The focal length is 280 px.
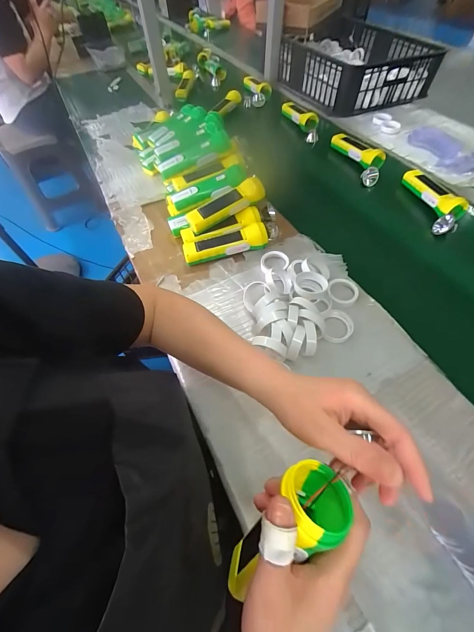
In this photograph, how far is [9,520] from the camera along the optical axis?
156mm

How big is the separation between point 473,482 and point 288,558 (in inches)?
11.51

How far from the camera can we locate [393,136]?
79.7 cm

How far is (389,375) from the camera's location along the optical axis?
1.342 feet

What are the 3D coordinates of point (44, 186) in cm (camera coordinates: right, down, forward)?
(-118.9, -80.9, 164.8)

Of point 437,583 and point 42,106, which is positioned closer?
point 437,583

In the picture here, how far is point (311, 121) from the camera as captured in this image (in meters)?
0.806

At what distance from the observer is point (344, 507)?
0.214 meters

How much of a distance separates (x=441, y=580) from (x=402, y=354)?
245 millimetres

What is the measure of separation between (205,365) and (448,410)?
33.1 centimetres

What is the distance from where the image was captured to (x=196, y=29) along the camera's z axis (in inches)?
55.46

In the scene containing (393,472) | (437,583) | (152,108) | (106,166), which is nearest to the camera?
(393,472)

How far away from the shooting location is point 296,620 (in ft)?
0.629

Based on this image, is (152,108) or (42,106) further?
(42,106)

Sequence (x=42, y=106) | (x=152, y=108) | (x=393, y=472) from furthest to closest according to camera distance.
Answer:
(x=42, y=106) > (x=152, y=108) > (x=393, y=472)

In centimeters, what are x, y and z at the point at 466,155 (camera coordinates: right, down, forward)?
(58.2, -41.1, 67.0)

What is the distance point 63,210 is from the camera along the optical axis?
1.703 m

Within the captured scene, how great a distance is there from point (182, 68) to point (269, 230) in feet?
3.224

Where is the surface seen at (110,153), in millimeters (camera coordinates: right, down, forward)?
(-357, -462, 746)

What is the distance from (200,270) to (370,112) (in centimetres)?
85.3

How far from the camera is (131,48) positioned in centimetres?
125.8

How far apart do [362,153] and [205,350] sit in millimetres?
698

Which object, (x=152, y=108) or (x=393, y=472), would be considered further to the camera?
(x=152, y=108)
